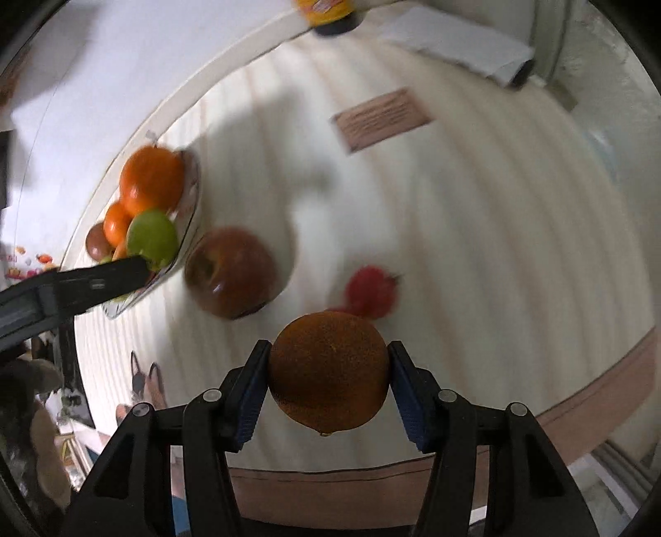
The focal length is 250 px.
[INFO] extra camera distance the point at (137, 150) compared to the point at (435, 291): 2.8 cm
[INFO] line length the point at (435, 291) to the point at (531, 263): 7.0 cm
[INFO] the point at (288, 154) camera distance: 19.6 cm
[INFO] depth to the point at (126, 293): 9.0 cm
[INFO] foreground pick, the point at (531, 263) vs the point at (187, 346): The point at (531, 263)
[INFO] camera range to the point at (178, 318): 22.5 cm
